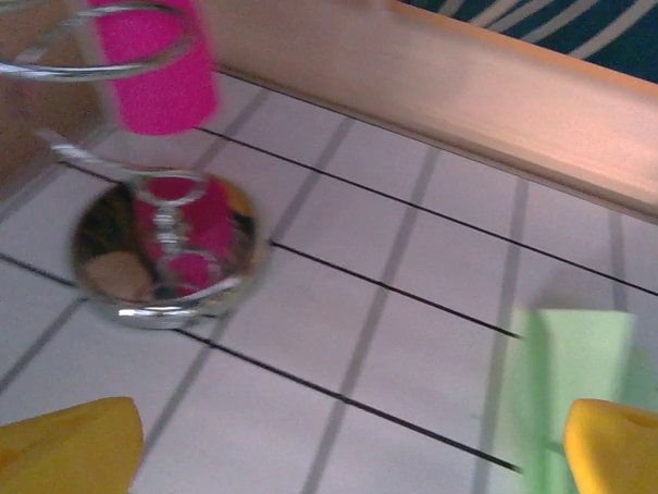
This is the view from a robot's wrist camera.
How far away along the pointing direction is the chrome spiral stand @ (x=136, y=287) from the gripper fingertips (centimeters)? Around 19.1 centimeters
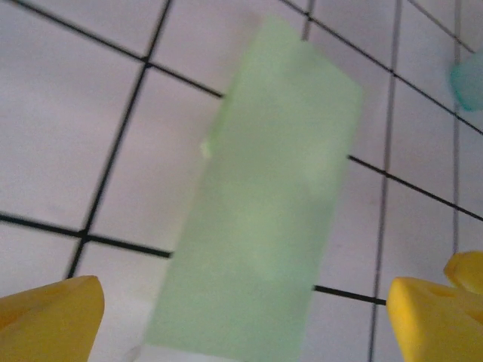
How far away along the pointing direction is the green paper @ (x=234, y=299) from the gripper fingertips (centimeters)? Around 5.3 centimeters
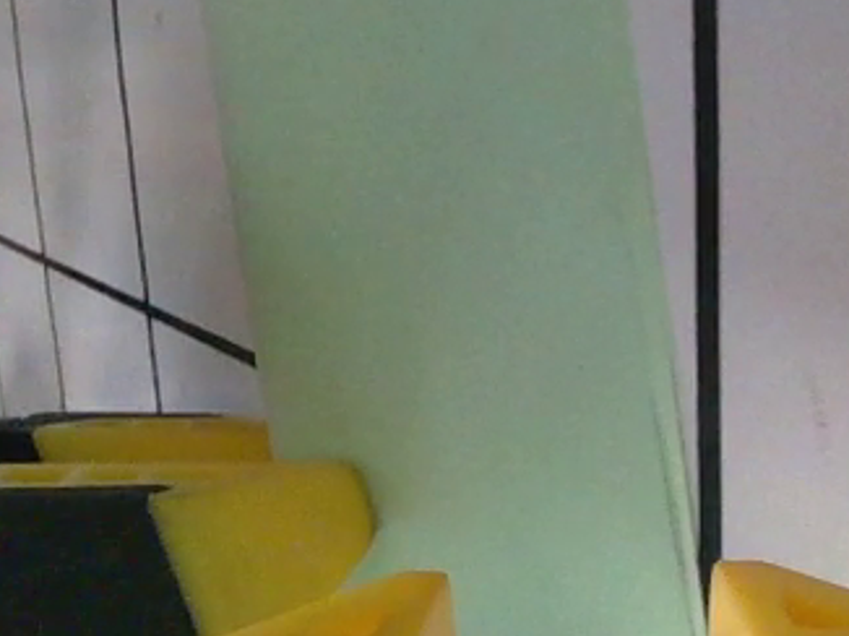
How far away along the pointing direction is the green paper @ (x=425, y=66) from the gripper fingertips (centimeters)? Around 8.9 centimeters
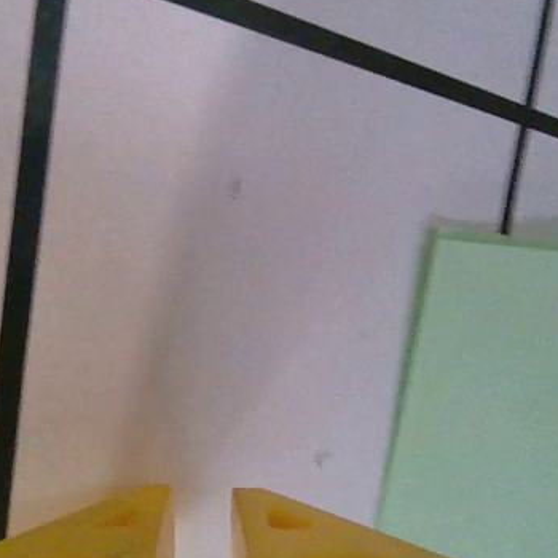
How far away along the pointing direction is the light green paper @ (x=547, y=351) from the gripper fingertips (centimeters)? Around 5.7 centimeters
